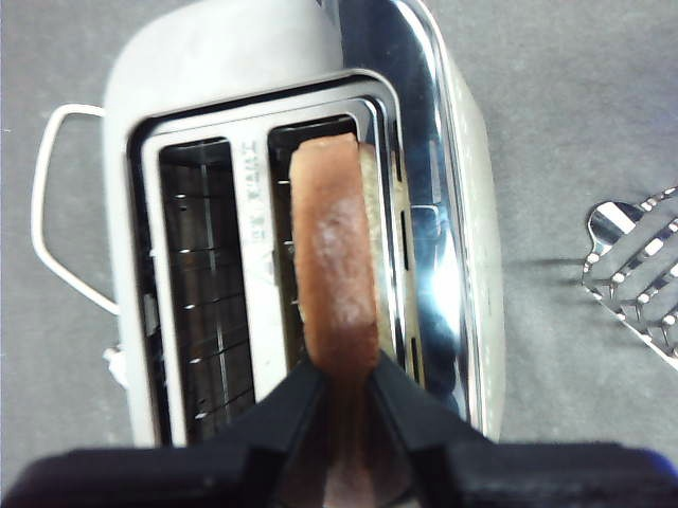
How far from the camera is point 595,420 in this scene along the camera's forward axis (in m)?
0.319

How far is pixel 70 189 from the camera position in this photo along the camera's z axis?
0.467 meters

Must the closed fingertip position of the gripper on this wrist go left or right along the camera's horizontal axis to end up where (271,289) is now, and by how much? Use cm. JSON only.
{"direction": "left", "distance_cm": 3.1}

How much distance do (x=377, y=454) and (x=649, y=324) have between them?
0.274 metres

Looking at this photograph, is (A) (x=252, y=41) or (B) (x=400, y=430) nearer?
(B) (x=400, y=430)

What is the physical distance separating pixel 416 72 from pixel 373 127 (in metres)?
0.023

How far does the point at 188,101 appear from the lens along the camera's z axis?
0.643 feet

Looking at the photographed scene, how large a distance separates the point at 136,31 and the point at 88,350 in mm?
307

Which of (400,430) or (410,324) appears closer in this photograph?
(400,430)

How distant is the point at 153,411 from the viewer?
0.711 feet

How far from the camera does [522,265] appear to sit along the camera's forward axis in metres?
0.327

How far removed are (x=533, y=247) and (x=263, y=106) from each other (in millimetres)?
216

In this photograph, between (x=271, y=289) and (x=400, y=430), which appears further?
(x=271, y=289)

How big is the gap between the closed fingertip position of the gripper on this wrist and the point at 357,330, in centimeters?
2.5

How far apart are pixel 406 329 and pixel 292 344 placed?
0.050m

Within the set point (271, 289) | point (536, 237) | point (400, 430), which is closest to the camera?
point (400, 430)

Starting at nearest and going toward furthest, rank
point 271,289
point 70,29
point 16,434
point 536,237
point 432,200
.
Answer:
point 432,200
point 271,289
point 536,237
point 70,29
point 16,434

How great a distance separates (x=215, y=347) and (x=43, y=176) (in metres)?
0.361

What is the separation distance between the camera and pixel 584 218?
0.311m

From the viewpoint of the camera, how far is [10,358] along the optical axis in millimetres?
527

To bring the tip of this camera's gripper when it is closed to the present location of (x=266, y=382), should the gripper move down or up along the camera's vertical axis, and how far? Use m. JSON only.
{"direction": "down", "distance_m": 0.022}

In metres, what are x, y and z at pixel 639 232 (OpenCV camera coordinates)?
(0.182, -0.014, 0.301)

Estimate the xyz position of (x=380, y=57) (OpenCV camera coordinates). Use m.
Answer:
(0.012, -0.068, 0.167)

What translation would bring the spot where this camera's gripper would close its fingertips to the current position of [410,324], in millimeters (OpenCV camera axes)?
(21, -5, 46)

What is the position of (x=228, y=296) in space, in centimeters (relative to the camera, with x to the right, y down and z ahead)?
(-6.0, 2.1, 24.3)

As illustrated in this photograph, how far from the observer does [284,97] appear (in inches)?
7.19

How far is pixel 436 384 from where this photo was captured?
0.168m
